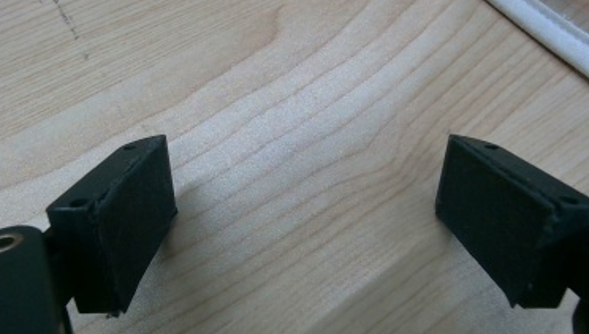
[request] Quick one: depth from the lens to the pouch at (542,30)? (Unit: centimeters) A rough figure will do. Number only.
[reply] 13
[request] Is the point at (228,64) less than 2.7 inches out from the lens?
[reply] No
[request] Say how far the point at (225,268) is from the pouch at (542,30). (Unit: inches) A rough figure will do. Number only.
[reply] 5
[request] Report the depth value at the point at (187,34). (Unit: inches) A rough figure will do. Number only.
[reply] 5
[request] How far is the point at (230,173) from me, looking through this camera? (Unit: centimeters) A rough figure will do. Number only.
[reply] 11
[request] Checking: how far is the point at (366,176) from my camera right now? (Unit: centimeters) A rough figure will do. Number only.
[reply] 11
